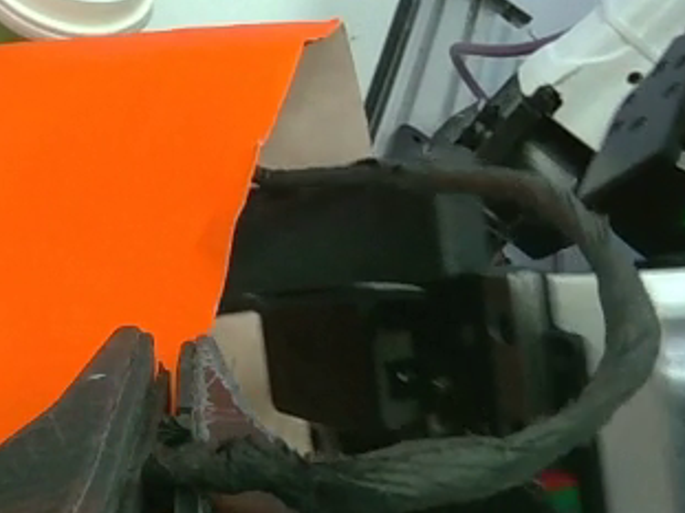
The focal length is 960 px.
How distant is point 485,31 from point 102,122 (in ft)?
2.007

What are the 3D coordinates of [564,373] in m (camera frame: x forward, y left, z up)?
(0.181, -0.040, -0.021)

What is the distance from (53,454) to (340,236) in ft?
0.332

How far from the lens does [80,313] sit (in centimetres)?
17.6

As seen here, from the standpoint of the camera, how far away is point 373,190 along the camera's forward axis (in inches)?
7.12

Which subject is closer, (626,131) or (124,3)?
(626,131)

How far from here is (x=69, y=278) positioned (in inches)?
7.17

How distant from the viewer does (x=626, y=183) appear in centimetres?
28.6

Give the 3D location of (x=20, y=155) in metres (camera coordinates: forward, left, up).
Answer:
(0.210, 0.074, 0.023)

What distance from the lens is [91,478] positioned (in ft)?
0.278

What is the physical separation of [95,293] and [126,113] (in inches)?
2.07

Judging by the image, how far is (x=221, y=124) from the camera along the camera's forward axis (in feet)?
0.664

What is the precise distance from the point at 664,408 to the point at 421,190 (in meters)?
0.059

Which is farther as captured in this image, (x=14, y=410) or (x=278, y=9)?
(x=278, y=9)

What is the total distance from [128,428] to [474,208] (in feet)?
0.314

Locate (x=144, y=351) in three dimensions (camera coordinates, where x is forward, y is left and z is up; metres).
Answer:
(0.130, 0.028, -0.013)

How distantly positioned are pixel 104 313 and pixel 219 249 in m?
0.025

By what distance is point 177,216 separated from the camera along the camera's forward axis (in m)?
0.188

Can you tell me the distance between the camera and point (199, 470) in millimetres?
89

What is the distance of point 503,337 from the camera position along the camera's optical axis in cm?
18.4

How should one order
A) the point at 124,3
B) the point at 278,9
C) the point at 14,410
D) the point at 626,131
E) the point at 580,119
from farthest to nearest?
1. the point at 278,9
2. the point at 580,119
3. the point at 124,3
4. the point at 626,131
5. the point at 14,410

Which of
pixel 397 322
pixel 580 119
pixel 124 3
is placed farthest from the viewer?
pixel 580 119

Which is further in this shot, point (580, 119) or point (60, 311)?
point (580, 119)
